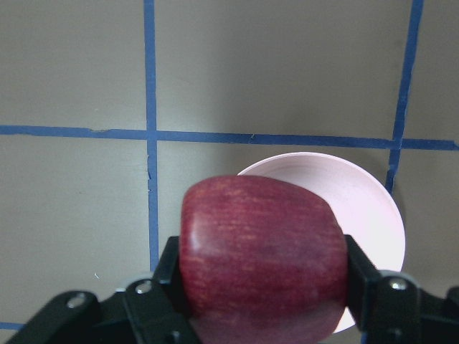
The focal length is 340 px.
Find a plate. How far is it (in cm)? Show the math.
Position in the image: (366, 211)
Endpoints: (277, 155), (405, 242)
Size in pixels = √((405 − 277)² + (242 − 155)²) = 155 px
Real size ≈ 14.8 cm
Depth = focal length × real size / size in pixels = 340 × 14.8 / 155 = 32.5 cm
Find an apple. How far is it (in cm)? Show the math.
Position in the image: (263, 249)
Endpoints: (179, 259), (346, 259)
Size in pixels = 346 − 179 = 167 px
Real size ≈ 6.3 cm
Depth = focal length × real size / size in pixels = 340 × 6.3 / 167 = 12.8 cm
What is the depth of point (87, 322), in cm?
9.8
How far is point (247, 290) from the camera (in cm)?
11.4
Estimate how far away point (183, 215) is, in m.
0.137
